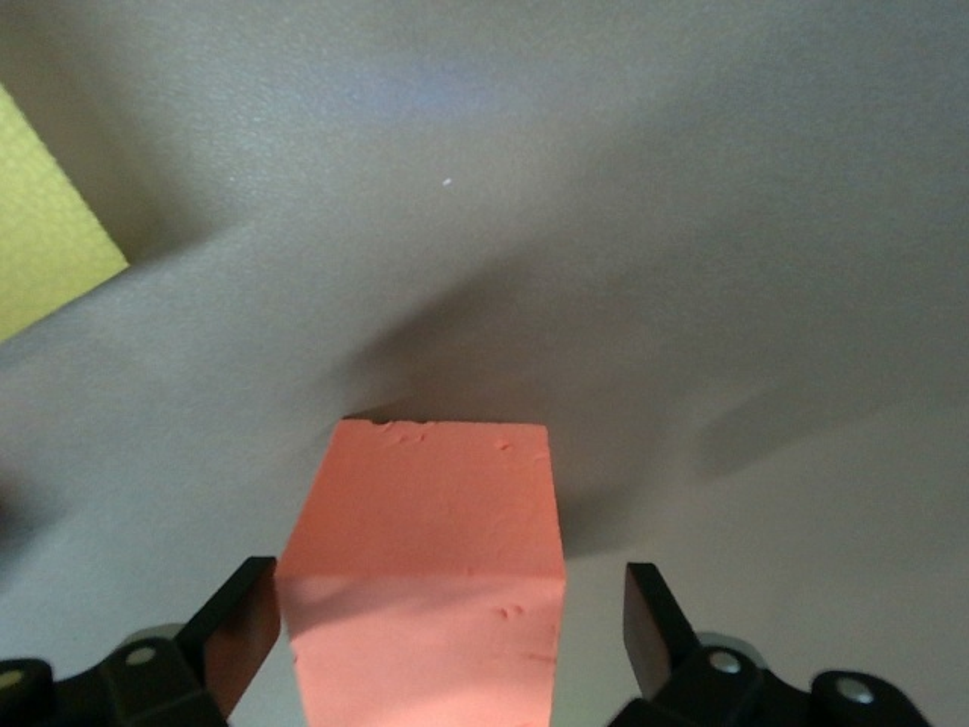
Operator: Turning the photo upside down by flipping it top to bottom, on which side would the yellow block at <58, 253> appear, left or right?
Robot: left
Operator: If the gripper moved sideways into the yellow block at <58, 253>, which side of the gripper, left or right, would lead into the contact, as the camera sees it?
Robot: left
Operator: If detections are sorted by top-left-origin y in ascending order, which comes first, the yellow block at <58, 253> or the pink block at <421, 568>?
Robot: the yellow block
